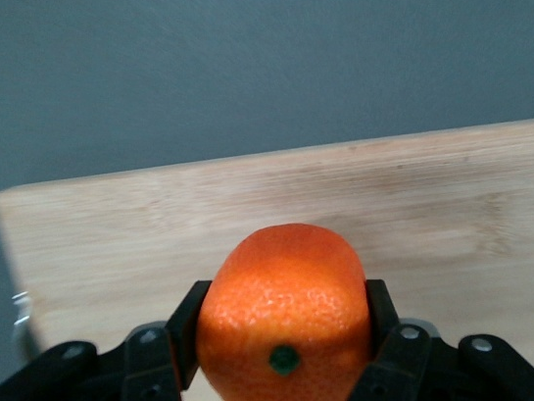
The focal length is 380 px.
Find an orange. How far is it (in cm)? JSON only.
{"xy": [284, 326], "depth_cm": 12.0}
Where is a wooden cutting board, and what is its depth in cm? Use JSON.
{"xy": [473, 220], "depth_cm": 20.8}
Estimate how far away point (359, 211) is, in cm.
20.8
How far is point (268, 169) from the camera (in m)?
0.204
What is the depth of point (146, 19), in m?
0.203
